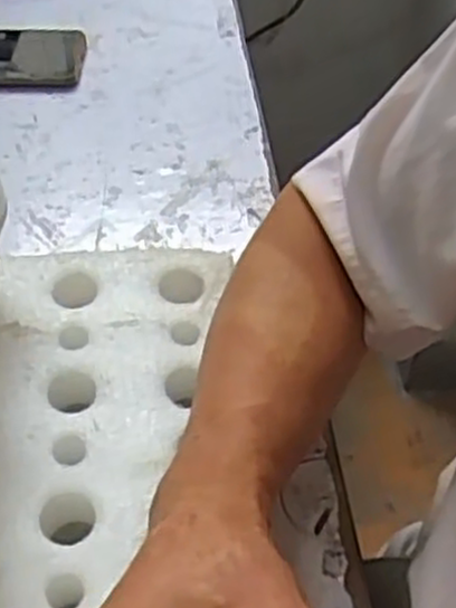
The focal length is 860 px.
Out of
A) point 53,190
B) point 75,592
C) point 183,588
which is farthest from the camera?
point 53,190

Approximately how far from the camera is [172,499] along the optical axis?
0.350m

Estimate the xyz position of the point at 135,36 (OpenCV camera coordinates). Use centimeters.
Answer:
(-8.6, -24.7, 77.9)

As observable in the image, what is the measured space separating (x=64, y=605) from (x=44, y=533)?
35 mm

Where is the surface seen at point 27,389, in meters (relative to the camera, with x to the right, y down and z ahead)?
(-0.105, 0.045, 0.440)

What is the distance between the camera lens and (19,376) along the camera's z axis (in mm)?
445

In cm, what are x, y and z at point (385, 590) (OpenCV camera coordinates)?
(9.0, 16.7, 51.9)

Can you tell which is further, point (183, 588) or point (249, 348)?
point (249, 348)

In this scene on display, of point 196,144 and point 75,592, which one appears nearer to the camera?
point 75,592

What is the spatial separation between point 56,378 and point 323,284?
14.7cm

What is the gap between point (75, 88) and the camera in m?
0.727

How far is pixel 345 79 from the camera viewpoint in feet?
4.476

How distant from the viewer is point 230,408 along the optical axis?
1.227ft

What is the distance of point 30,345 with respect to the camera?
1.504ft

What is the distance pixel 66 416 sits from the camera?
17.00 inches

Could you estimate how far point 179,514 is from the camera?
0.337 metres

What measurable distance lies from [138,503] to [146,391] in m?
0.066

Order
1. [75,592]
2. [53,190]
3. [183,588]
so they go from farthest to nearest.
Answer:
[53,190], [75,592], [183,588]

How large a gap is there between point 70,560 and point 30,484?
0.141 feet

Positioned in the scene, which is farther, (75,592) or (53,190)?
(53,190)

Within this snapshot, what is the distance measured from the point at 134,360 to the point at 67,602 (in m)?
0.133

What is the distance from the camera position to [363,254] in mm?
411

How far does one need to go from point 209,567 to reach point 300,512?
0.579ft
